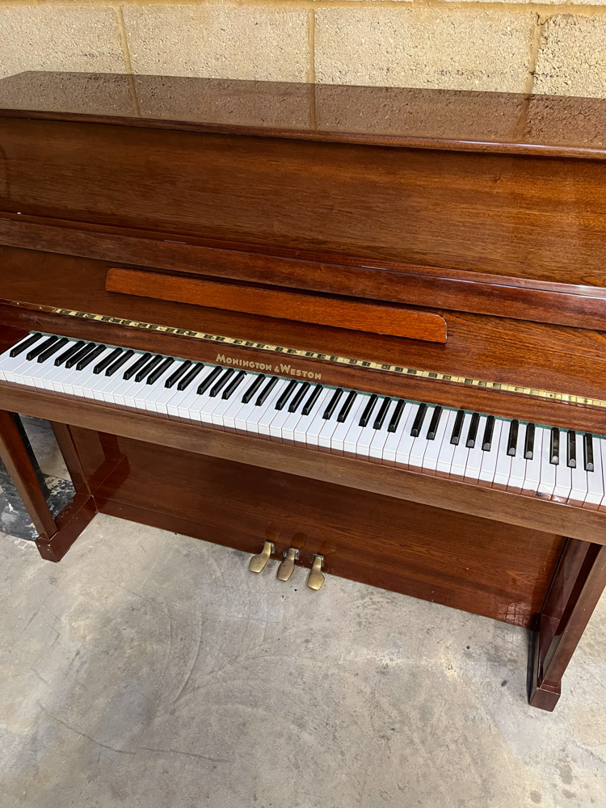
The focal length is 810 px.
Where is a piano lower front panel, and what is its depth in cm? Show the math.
Location: (326, 524)
Edges: (80, 460), (549, 581)
Size in the image = √((549 - 80)² + (581 - 460)²) = 484 px
Physical size ≈ 111.9 cm
Depth = focal length × physical size / size in the image = 810 × 111.9 / 484 = 187.3 cm
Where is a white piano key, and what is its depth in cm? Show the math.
Location: (578, 473)
Edges: (578, 501), (580, 432)
Size in the image = √((580 - 578)² + (501 - 432)²) = 69 px
Physical size ≈ 11.2 cm
Depth = focal length × physical size / size in the image = 810 × 11.2 / 69 = 131.5 cm
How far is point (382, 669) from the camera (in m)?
1.757
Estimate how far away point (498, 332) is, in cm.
135.9
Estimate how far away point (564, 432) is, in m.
1.396
